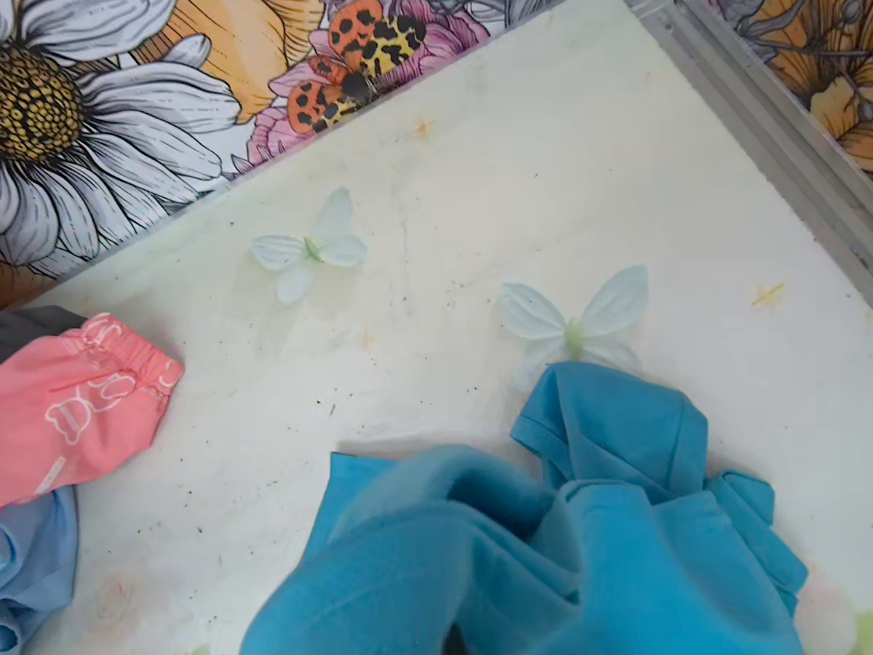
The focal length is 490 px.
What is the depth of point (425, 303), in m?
0.390
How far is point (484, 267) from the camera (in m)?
0.385
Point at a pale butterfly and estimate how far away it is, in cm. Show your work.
Pixel: (581, 338)
Opposite edges: (518, 335), (638, 319)
Apparent span = sqrt((638 - 518)^2 + (335 - 319)^2) = 121 px
True span: about 8.3 cm
Distance from the camera = focal length * true span / apparent span = 490 * 8.3 / 121 = 33.6 cm
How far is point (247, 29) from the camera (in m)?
0.411
